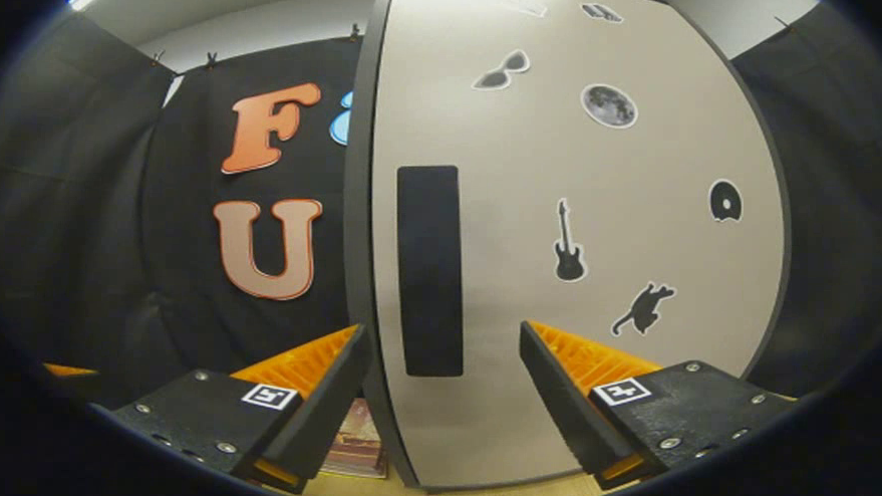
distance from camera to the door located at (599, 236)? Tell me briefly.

From where the picture was taken, the door located at (599, 236) is about 0.18 m away.

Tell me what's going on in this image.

A gripper with black and orange fingers is in front of a beige door-like panel decorated with stickers, with large letters on a black curtain to the left.

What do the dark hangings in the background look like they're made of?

They look like they're made of black fabric.

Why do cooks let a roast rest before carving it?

Resting helps the meat hold on to its juices so it stays moist when sliced.

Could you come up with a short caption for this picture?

Gripper facing a sticker-covered panel

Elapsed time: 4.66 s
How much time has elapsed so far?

4.66 s

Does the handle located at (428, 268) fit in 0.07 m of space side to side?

Yes

